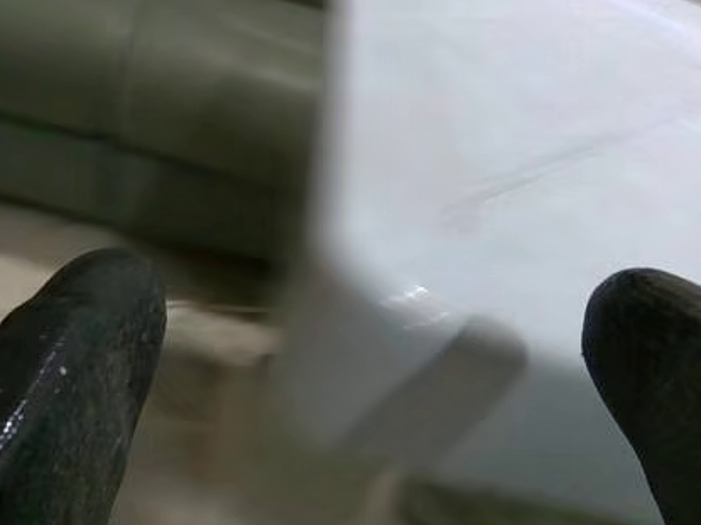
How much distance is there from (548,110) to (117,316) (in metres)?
0.24

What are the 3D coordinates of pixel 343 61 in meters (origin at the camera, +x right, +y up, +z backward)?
(-0.002, 0.076, -0.258)

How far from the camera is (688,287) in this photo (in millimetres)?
90

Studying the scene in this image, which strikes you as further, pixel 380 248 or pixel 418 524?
pixel 418 524

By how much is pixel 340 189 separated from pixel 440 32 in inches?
7.77

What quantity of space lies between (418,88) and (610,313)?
177 mm

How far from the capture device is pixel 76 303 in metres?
0.08

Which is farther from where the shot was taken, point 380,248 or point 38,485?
point 380,248

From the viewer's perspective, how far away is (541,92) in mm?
306

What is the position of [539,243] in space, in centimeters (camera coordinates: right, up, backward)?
(4.9, 0.5, -18.0)

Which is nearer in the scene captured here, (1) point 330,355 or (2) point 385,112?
(1) point 330,355

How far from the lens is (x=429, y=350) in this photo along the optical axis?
14.0 cm

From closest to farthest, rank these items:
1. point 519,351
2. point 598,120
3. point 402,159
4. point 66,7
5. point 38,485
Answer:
1. point 38,485
2. point 519,351
3. point 402,159
4. point 598,120
5. point 66,7

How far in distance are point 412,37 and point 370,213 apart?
7.03 inches

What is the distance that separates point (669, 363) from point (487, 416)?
0.212ft

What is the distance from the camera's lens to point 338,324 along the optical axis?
14.6 cm

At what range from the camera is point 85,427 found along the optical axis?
0.07 metres

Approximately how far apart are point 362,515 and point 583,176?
614mm

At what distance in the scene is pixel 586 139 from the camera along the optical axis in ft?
0.88

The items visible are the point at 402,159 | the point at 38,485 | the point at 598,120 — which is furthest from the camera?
the point at 598,120

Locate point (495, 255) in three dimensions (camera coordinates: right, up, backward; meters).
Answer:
(0.035, 0.002, -0.166)

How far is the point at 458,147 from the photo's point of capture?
0.728 feet

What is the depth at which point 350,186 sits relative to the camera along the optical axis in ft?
0.57
